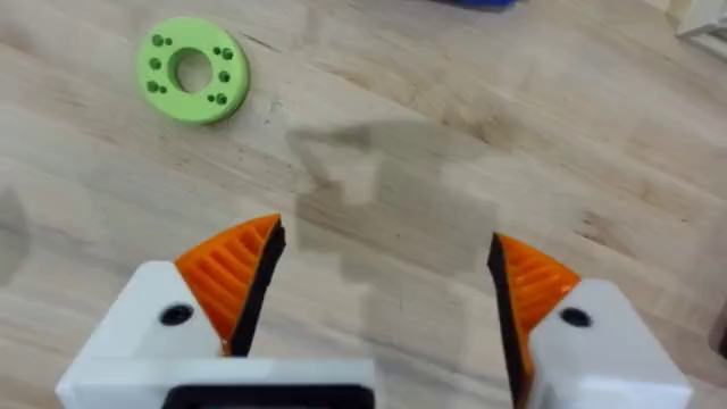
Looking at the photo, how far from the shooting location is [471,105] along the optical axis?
398 millimetres

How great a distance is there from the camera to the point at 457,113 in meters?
0.398

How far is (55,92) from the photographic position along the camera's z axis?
14.50 inches

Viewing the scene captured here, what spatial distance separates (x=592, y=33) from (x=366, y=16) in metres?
0.218

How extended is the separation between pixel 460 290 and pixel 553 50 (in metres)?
0.250

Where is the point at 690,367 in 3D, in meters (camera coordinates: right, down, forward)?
(0.348, 0.183, 0.449)

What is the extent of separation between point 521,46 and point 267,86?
0.243 metres

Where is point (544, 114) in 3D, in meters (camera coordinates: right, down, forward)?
(0.172, -0.083, 0.405)

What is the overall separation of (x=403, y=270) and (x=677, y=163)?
0.981 ft

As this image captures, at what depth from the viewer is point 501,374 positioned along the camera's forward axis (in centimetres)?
43.3

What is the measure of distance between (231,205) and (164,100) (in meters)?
0.108

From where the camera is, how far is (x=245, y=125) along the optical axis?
1.262ft

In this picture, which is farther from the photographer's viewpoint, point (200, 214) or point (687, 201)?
point (687, 201)

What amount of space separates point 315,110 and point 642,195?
339 mm

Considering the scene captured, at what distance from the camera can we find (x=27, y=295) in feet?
1.275

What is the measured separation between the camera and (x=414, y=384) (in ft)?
1.403

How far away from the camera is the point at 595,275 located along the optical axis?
0.428 metres

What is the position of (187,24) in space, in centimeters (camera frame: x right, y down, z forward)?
(-15.2, -14.8, 35.1)

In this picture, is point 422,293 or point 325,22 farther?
point 422,293

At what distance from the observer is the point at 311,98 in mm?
386
